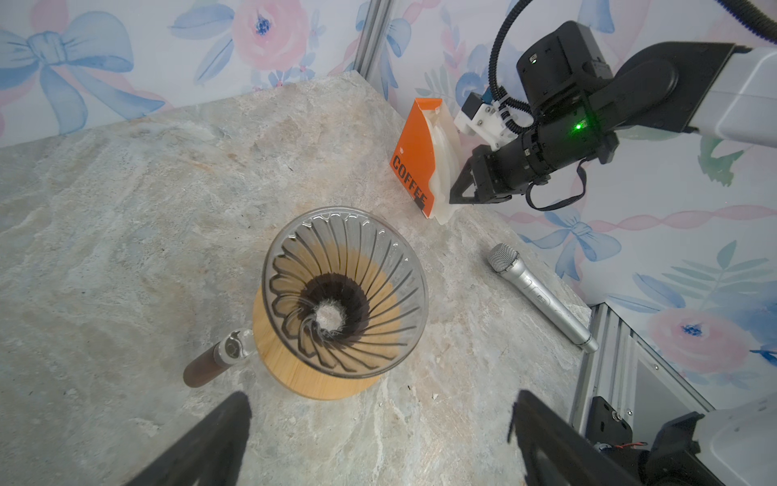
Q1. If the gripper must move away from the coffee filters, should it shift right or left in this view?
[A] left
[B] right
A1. [A]

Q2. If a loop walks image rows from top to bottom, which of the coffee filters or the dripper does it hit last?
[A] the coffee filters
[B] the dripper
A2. [B]

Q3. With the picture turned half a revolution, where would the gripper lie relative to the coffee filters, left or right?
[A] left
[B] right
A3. [B]

